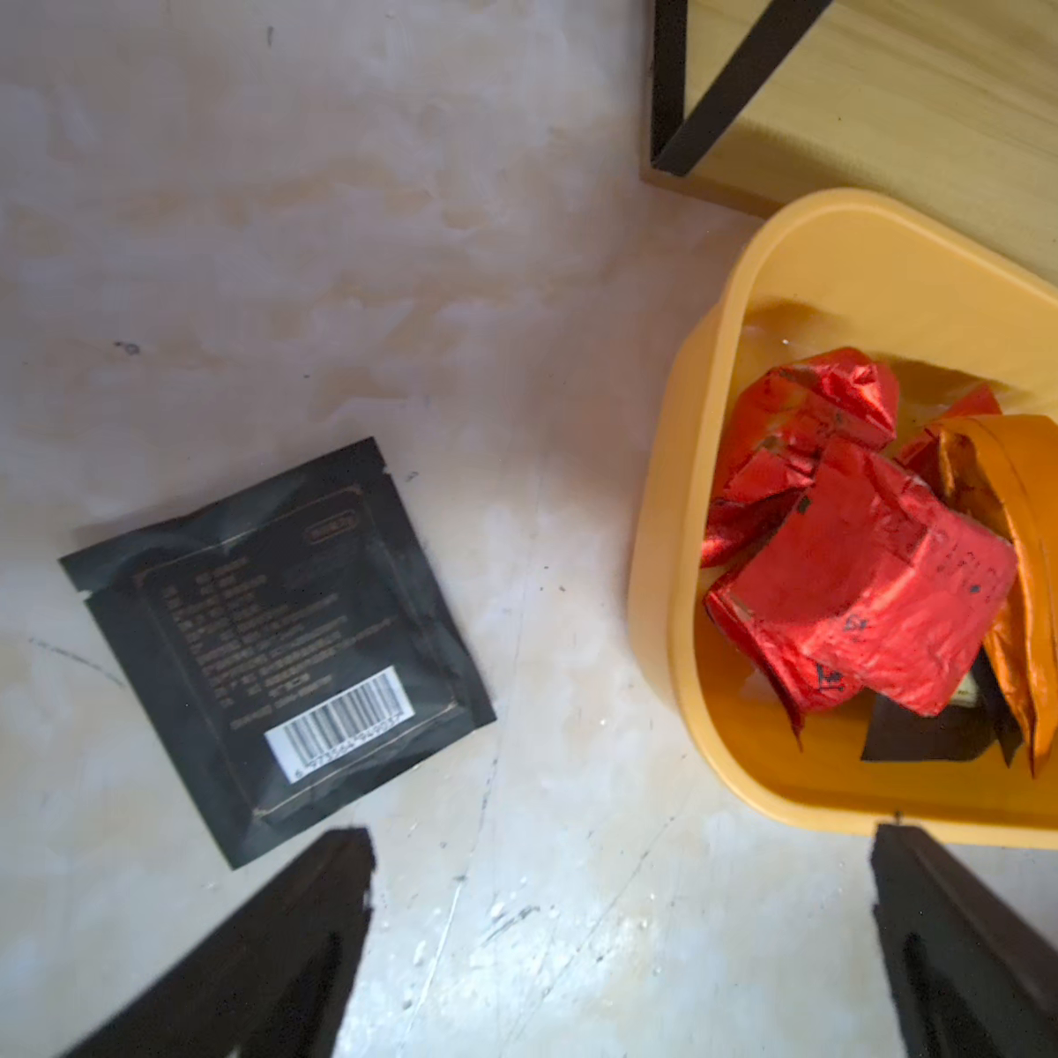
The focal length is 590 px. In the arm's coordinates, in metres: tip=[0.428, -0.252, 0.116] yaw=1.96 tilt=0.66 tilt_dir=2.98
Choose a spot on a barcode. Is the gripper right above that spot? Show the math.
Barcode: pixel (366, 711)
Going straight down, the gripper lands at: (497, 718)
Error right in the picture ~ -0.039 m
Error up in the picture ~ 0.006 m
Picture right, in the arm's axes = (cos(yaw), sin(yaw)) = (cos(1.96), sin(1.96)) = (-0.379, 0.925)
Picture up, in the arm's axes = (-sin(yaw), cos(yaw)) = (-0.925, -0.379)
Move = error right * picture right + error up * picture up = -0.039 * (-0.379, 0.925) + 0.006 * (-0.925, -0.379) = (0.009, -0.038) m
New position = tip + move = (0.428, -0.252) + (0.009, -0.038) = (0.437, -0.290) m
Length of the move = sqrt(0.009**2 + (-0.038)**2) = 0.039 m
Lined up (within 0.02 m)? 0.039 >= 0.02, so no
